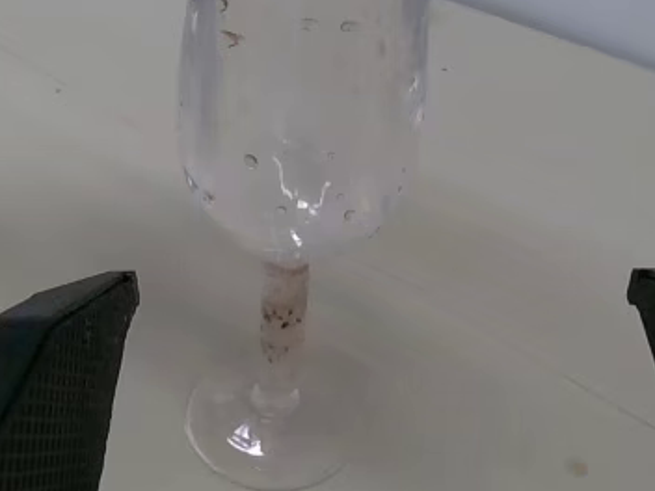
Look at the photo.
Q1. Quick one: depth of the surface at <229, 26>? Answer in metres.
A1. That's 0.173 metres.

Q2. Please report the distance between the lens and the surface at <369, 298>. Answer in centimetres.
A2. Its depth is about 33.9 centimetres.

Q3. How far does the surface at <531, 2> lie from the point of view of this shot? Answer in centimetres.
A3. The depth is 67.7 centimetres.

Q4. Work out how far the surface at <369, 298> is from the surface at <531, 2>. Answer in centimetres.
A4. roughly 45.4 centimetres

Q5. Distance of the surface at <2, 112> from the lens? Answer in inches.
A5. The depth is 17.3 inches.

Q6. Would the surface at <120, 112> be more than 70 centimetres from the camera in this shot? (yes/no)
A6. No

